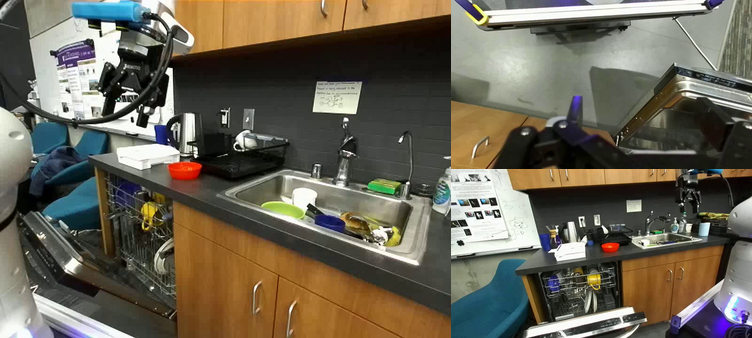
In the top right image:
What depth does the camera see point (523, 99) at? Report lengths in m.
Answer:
~1.24 m
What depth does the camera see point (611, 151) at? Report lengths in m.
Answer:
~0.09 m
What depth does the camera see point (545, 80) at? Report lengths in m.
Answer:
~1.25 m
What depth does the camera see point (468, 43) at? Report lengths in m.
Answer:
~1.17 m
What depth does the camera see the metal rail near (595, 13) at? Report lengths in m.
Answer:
~0.49 m
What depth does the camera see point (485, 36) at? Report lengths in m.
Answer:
~1.18 m
